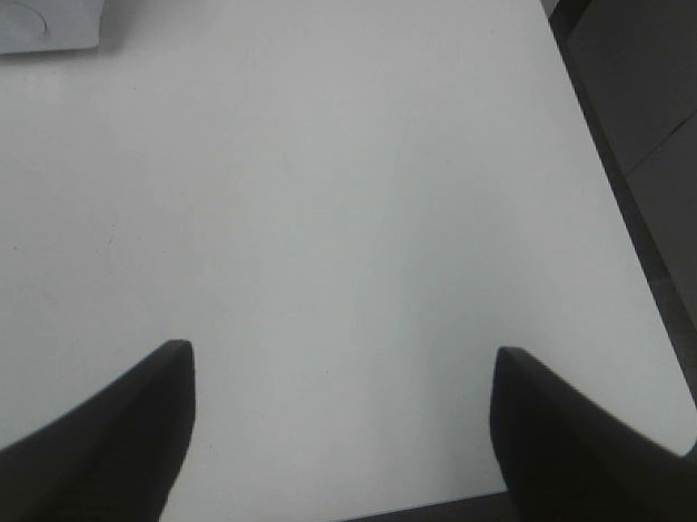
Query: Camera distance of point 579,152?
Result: Estimated at 413 mm.
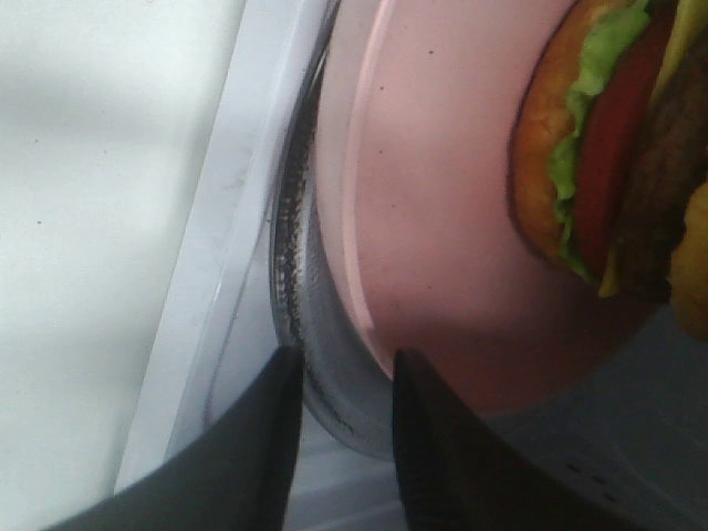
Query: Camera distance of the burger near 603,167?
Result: Estimated at 150 mm.
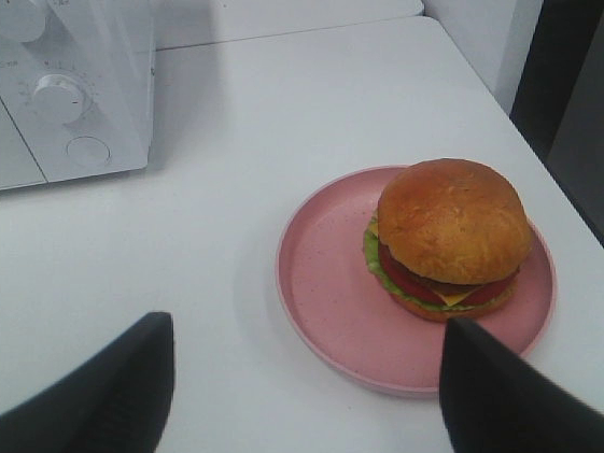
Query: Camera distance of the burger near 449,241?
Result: Estimated at 341 mm.
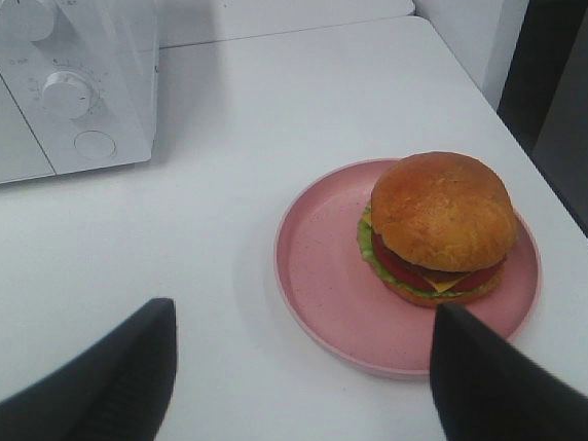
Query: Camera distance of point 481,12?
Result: Estimated at 566 mm.
